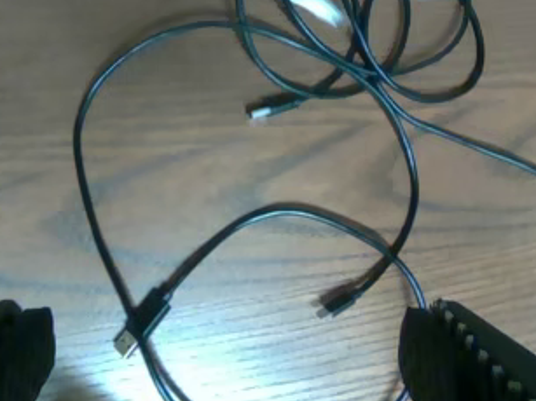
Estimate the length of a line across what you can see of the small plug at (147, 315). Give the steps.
Physical size: about 4.5 cm
Edge pixels: (119, 351), (167, 291)
Size in pixels = sqrt((167 - 119)^2 + (351 - 291)^2) = 77 px
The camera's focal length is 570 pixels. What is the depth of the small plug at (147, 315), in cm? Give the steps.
Depth = focal length * physical size / size in pixels = 570 * 4.5 / 77 = 33.3 cm
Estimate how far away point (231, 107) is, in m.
0.378
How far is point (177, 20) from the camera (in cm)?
38.1
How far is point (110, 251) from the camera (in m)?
0.350
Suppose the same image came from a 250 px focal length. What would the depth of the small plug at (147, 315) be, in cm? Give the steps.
Depth = focal length * physical size / size in pixels = 250 * 4.5 / 77 = 14.6 cm
